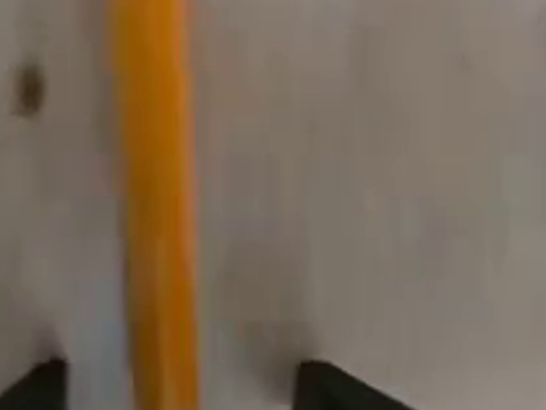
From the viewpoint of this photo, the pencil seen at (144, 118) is 86mm away.
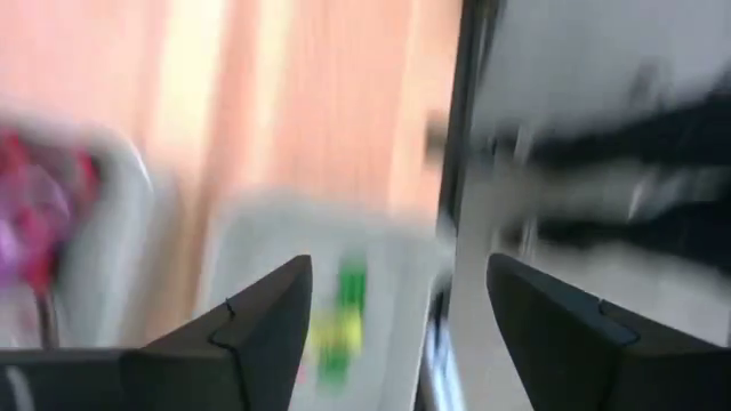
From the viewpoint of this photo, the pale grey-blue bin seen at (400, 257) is 299mm away.
